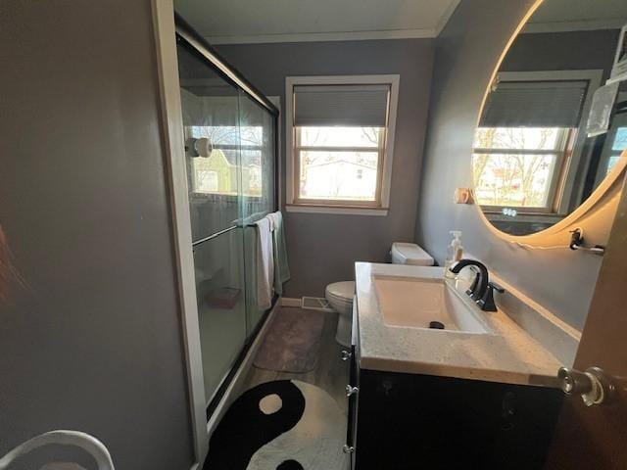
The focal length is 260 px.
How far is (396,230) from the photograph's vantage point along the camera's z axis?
2.36m

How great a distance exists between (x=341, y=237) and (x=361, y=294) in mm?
1408

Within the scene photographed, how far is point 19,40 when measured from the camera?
461 millimetres

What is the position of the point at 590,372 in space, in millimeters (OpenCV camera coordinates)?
(512, 255, 475)

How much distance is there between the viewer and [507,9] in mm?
1064

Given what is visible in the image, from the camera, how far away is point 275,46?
2.18 m

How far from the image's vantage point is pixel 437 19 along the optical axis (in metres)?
1.86

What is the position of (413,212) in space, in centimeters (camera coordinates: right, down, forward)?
(90, -20, 231)

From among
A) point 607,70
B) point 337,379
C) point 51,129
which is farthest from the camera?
point 337,379

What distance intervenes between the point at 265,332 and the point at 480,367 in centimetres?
184

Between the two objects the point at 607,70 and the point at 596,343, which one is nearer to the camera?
the point at 596,343

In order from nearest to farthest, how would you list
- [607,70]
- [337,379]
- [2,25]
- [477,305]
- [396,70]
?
[2,25], [607,70], [477,305], [337,379], [396,70]

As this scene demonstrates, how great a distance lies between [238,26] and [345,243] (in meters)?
2.00

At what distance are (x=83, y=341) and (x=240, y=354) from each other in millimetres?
1307

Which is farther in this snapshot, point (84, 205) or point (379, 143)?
point (379, 143)

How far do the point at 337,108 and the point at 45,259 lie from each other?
219 cm

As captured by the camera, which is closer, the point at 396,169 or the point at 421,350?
the point at 421,350

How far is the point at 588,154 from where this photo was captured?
693 mm

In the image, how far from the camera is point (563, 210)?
2.44 feet

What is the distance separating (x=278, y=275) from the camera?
220 cm

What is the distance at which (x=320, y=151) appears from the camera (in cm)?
236

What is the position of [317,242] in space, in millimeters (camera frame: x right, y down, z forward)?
(43, 71, 2482)

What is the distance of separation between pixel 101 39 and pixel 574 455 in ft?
4.53
